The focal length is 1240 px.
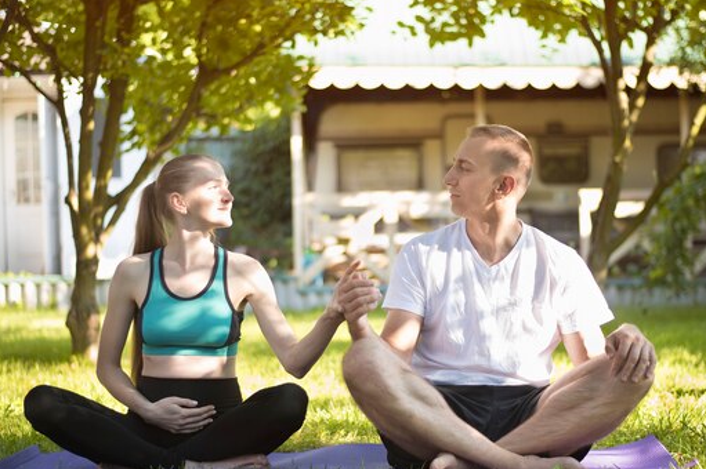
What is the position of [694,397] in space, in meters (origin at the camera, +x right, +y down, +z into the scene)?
(1.83, 0.88, 6.60)

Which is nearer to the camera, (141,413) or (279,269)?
(141,413)

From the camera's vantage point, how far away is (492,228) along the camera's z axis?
4.60 meters

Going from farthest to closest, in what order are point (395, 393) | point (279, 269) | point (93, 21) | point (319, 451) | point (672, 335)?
point (279, 269), point (672, 335), point (93, 21), point (319, 451), point (395, 393)

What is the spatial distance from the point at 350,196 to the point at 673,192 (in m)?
4.66

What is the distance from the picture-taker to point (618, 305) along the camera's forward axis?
49.0 ft

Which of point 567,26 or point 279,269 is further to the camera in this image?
point 279,269

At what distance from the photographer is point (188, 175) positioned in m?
4.61

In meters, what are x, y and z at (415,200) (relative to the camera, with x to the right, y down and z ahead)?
(0.78, -0.43, 15.55)

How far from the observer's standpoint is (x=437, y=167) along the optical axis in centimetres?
1742

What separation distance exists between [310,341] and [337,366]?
436 cm

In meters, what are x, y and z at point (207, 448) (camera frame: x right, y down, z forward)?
(-0.52, 0.77, 4.44)

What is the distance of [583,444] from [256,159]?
17.2 meters

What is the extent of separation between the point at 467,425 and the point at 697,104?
13.6m

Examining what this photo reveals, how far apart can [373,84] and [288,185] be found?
19.6ft

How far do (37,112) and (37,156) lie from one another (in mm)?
662

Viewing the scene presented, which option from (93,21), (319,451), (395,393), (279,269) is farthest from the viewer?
(279,269)

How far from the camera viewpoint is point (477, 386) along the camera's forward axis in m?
4.49

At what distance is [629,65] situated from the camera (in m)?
15.6

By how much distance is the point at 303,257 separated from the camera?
50.4ft

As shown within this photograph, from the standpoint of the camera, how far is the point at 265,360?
9028mm

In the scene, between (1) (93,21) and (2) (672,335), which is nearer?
(1) (93,21)

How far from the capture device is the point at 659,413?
596 centimetres
